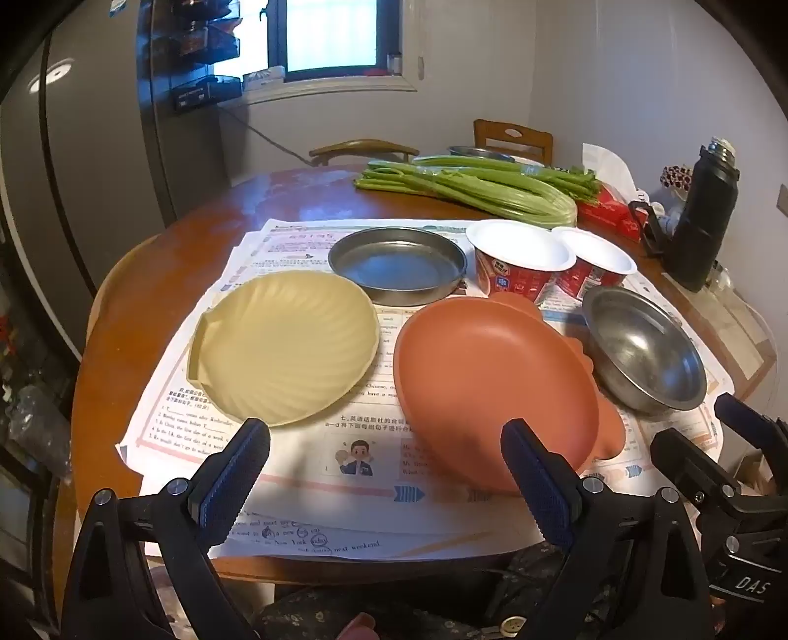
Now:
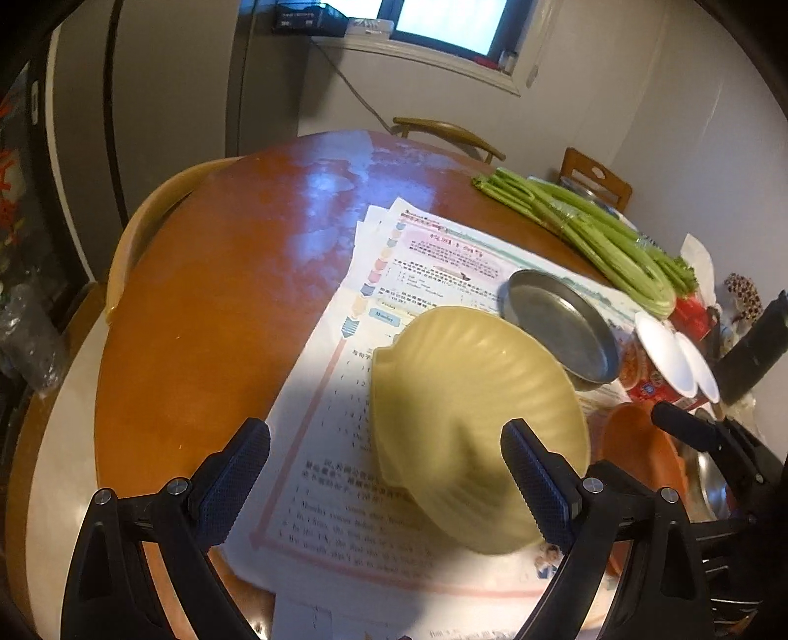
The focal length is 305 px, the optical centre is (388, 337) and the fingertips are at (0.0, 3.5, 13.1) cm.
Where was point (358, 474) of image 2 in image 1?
[197, 393]
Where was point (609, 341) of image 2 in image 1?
[458, 256]
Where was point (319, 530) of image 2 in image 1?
[170, 429]
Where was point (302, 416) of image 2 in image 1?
[171, 370]
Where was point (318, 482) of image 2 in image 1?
[174, 402]
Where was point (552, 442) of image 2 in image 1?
[345, 343]
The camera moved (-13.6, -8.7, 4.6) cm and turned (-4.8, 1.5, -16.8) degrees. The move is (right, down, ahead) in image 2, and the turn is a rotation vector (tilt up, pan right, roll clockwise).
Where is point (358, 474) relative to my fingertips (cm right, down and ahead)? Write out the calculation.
In image 1: (197, 393)
Lens distortion: too large to triangulate
Depth by eye ≈ 14.3 cm
Right of the camera ≈ -1.5 cm
Down from the camera ≈ 7.0 cm
Offset = (right, down, depth) − fingertips = (-1.5, 7.0, 14.3) − (0.0, 3.5, 13.1) = (-1.5, 3.5, 1.2) cm
Would closing now pinch that exact spot? no
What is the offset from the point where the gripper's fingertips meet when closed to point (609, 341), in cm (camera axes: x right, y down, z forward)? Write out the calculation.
In image 1: (458, 256)
Lens distortion: too large to triangulate
Depth by eye ≈ 25.1 cm
Right of the camera ≈ 22.5 cm
Down from the camera ≈ 0.4 cm
Offset = (right, down, depth) − fingertips = (22.5, 0.4, 25.1) − (0.0, 3.5, 13.1) = (22.5, -3.1, 12.0) cm
Would closing now pinch that exact spot? no
